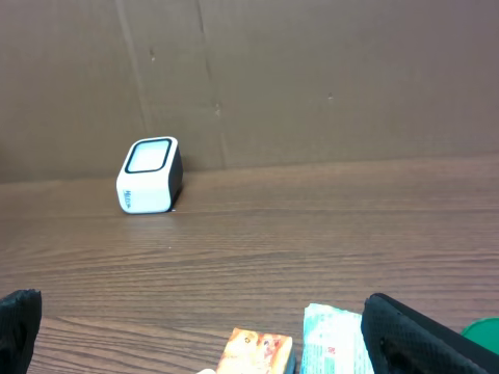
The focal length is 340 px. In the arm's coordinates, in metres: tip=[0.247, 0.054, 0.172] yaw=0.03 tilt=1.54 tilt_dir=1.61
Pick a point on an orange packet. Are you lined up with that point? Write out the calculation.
Orange packet: pixel (258, 350)
Spot straight below the gripper: below the image
Offset right in the image ≈ 0.014 m
Offset up in the image ≈ 0.108 m
Image right, in the arm's axes = (cos(yaw), sin(yaw)) = (cos(0.03), sin(0.03)) = (1.000, 0.030)
Image up, in the arm's axes = (-sin(yaw), cos(yaw)) = (-0.030, 1.000)
Move = offset right × image right + offset up × image up = 0.014 × (1.000, 0.030) + 0.108 × (-0.030, 1.000) = (0.011, 0.108) m
New position = tip + move = (0.247, 0.054) + (0.011, 0.108) = (0.258, 0.162) m
Distance to move = √(0.011² + 0.108²) = 0.109 m
Lined up (within 0.02 m)? 0.109 ≥ 0.02, so no
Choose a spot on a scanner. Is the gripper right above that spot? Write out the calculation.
Scanner: pixel (150, 174)
Spot straight below the gripper: below the image
Offset right in the image ≈ -0.112 m
Offset up in the image ≈ 0.417 m
Image right, in the arm's axes = (cos(yaw), sin(yaw)) = (cos(0.03), sin(0.03)) = (1.000, 0.030)
Image up, in the arm's axes = (-sin(yaw), cos(yaw)) = (-0.030, 1.000)
Move = offset right × image right + offset up × image up = -0.112 × (1.000, 0.030) + 0.417 × (-0.030, 1.000) = (-0.125, 0.414) m
New position = tip + move = (0.247, 0.054) + (-0.125, 0.414) = (0.122, 0.468) m
Distance to move = √((-0.125)² + 0.414²) = 0.432 m
Lined up (within 0.02 m)? 0.432 ≥ 0.02, so no
